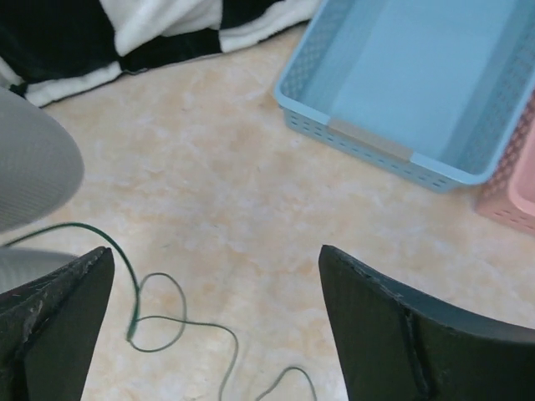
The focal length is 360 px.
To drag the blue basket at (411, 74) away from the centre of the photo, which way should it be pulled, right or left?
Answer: Right.
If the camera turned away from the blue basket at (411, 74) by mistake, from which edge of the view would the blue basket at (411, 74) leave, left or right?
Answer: Right.
